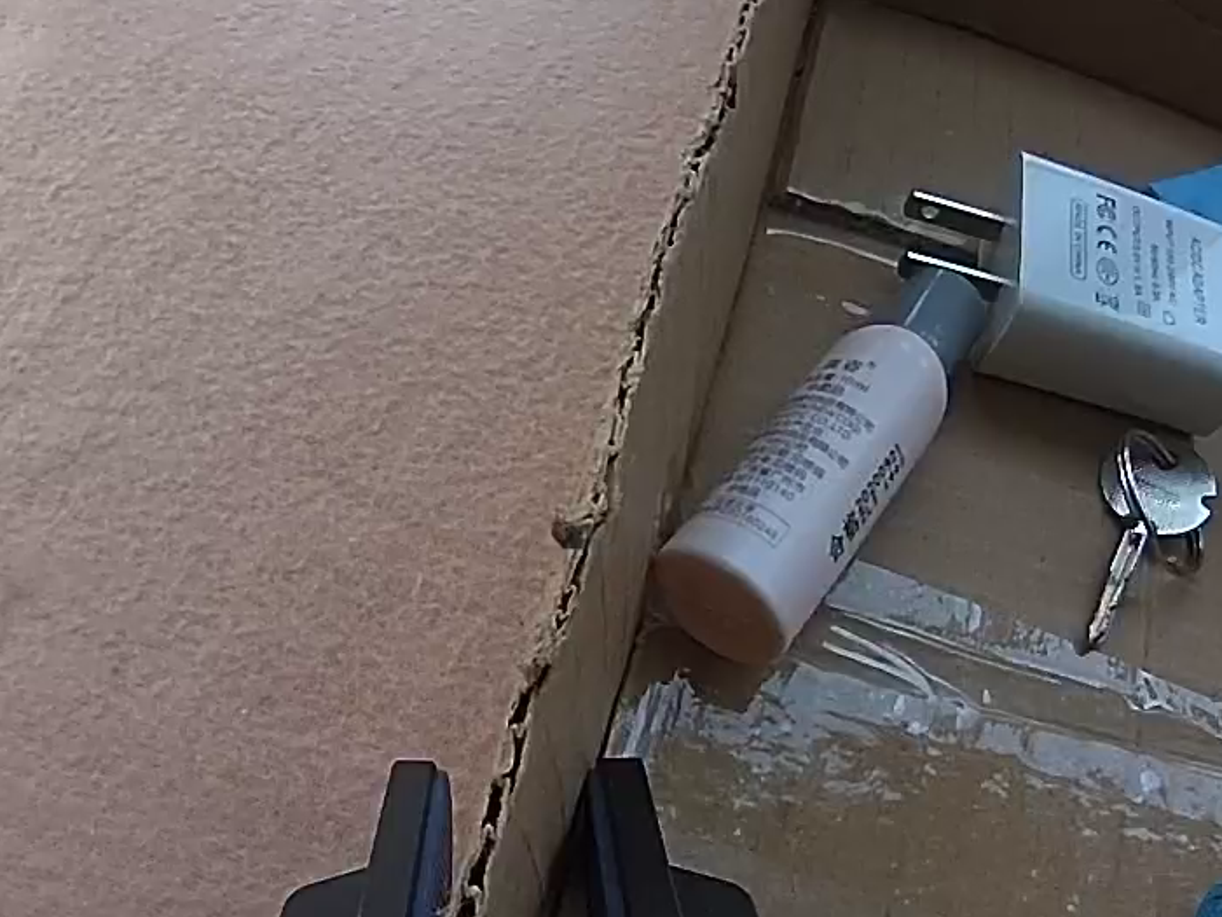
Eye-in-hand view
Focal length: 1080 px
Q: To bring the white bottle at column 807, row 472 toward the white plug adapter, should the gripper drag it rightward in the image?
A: yes
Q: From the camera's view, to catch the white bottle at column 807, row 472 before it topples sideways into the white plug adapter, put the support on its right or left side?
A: right
